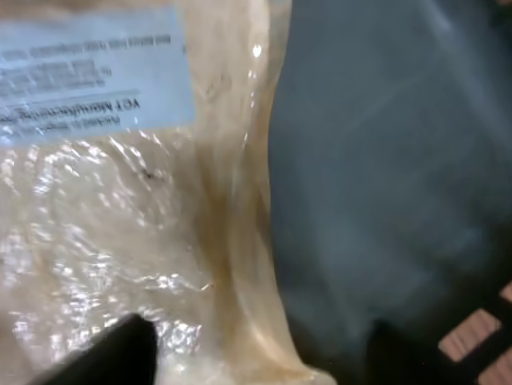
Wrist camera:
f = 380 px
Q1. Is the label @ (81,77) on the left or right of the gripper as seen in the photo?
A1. left

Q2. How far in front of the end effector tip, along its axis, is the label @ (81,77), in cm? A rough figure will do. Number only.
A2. 9

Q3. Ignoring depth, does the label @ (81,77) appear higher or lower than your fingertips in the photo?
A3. higher

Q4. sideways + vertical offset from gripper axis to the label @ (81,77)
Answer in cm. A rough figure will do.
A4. 7 to the left / 5 up

